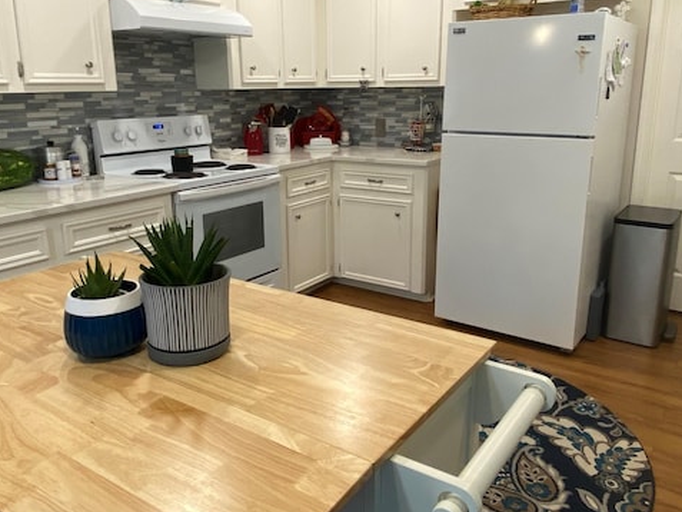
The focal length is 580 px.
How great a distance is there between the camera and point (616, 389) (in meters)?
2.68

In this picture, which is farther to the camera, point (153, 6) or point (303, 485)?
point (153, 6)

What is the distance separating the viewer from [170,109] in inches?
134

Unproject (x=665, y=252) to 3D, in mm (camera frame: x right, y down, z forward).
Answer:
(1637, -20, 2931)

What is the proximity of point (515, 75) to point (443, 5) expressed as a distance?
3.22ft

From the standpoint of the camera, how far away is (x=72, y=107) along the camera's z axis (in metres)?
2.90

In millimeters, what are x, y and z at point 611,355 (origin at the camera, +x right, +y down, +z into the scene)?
(1386, 507, 3004)

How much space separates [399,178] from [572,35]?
4.15 feet

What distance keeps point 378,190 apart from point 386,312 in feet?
2.49

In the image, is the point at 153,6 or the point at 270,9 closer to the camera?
the point at 153,6

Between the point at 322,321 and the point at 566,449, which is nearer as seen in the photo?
the point at 322,321

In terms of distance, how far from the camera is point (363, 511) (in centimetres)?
83

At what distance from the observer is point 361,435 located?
0.82 meters

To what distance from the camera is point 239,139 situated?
3927 mm

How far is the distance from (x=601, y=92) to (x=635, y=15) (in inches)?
38.1

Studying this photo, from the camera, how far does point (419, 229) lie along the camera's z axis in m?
3.52

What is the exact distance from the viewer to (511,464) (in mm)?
2183

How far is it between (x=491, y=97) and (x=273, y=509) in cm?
259

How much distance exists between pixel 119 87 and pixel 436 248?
6.61 feet

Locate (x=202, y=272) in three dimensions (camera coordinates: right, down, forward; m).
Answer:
(-0.24, 0.03, 1.00)

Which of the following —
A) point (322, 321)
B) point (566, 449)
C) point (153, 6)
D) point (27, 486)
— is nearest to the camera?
point (27, 486)

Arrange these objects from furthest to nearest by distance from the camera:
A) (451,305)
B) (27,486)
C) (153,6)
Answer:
(451,305) > (153,6) > (27,486)

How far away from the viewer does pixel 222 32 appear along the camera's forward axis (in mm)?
2976
